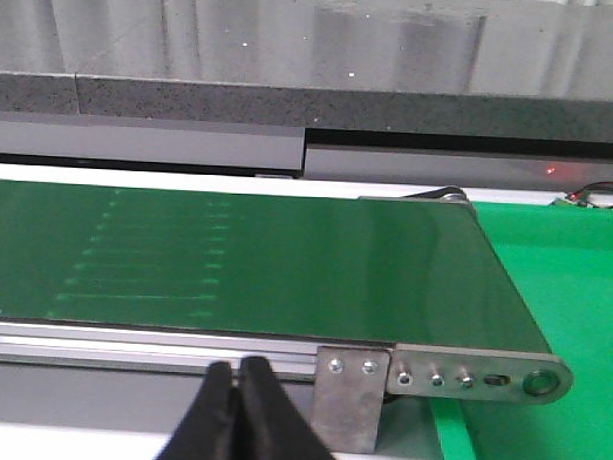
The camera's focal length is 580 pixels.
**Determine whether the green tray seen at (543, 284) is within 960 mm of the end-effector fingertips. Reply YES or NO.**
YES.

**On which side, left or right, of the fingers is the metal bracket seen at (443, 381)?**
Right.

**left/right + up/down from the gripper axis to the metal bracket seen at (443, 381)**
Right: 93 mm / down: 82 mm.

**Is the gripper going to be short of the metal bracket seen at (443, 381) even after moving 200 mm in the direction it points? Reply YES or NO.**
NO.

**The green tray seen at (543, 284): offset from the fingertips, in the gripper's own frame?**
Right: 227 mm / down: 109 mm / forward: 303 mm.

